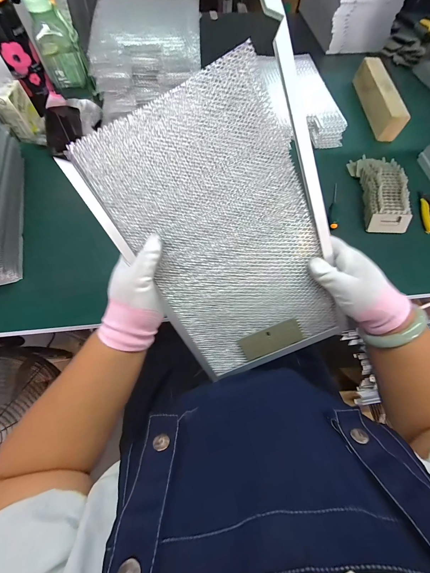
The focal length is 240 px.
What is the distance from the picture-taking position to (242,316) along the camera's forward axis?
12.98 inches

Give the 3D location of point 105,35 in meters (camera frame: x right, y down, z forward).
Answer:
(-0.209, -0.482, 0.454)

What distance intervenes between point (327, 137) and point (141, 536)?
2.559 feet

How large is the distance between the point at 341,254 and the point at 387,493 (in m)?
0.213

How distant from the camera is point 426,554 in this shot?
147 mm

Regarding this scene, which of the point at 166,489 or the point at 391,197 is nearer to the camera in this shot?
the point at 166,489

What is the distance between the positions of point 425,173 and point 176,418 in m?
0.793

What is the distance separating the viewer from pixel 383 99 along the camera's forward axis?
0.630 metres

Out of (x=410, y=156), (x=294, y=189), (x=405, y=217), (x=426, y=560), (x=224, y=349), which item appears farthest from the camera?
(x=410, y=156)

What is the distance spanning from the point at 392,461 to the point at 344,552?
80 millimetres

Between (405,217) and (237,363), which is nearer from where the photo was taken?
(237,363)

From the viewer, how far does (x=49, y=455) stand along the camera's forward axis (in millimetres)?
269

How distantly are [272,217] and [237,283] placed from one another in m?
0.090

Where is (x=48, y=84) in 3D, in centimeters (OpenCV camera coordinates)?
(-40.8, -49.9, 58.6)

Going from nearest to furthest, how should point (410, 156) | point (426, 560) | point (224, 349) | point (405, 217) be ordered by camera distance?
point (426, 560), point (224, 349), point (405, 217), point (410, 156)

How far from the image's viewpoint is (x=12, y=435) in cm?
26.1

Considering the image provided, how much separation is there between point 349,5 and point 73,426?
4.030 ft

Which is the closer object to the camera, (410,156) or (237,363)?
(237,363)

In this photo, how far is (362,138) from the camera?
2.225 feet

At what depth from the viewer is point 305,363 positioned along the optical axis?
484mm

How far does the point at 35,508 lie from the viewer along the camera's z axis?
0.190 meters

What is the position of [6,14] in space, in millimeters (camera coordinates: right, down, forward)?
(-418, -546, 475)

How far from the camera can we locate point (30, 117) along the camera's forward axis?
0.559 metres
